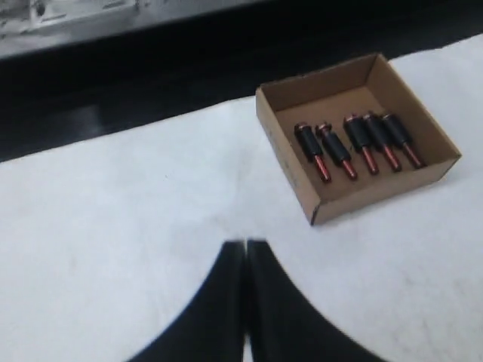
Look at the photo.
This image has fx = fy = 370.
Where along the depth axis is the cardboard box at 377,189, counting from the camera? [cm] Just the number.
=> 36.8
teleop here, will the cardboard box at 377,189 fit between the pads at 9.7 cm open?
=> No
